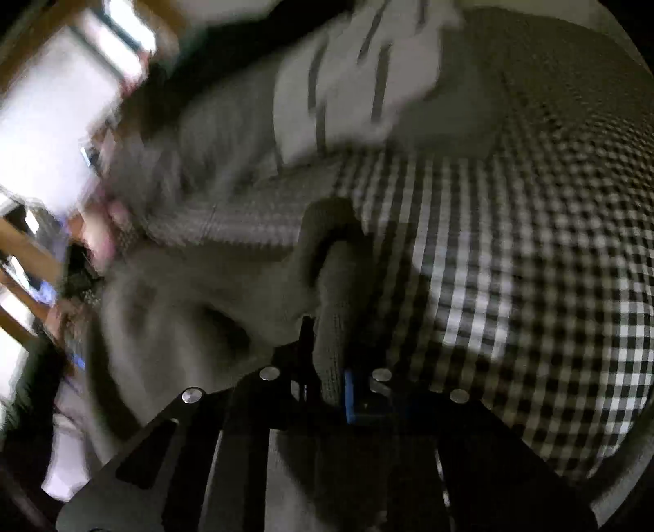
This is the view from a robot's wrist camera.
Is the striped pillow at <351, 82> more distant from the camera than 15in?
No.
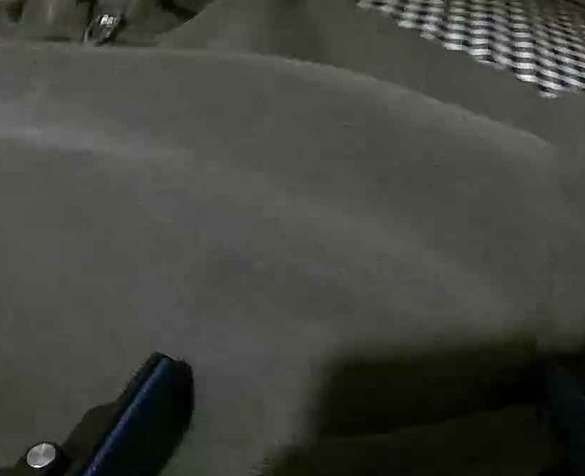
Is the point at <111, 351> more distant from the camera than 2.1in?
Yes.
